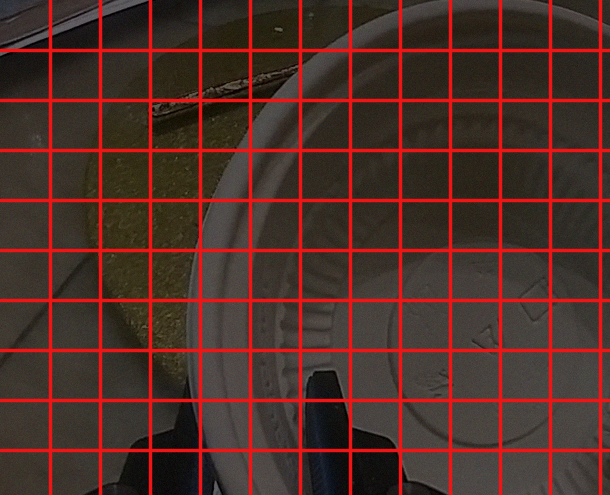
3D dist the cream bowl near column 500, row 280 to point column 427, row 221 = 26 millimetres.
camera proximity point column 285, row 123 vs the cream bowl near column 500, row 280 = Point column 285, row 123.
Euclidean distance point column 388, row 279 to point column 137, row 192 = 139 millimetres.
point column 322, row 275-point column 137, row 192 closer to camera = Point column 322, row 275.
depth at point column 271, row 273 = 120 millimetres.
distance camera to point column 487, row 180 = 150 millimetres.
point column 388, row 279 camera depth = 144 millimetres.
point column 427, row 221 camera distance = 149 millimetres.
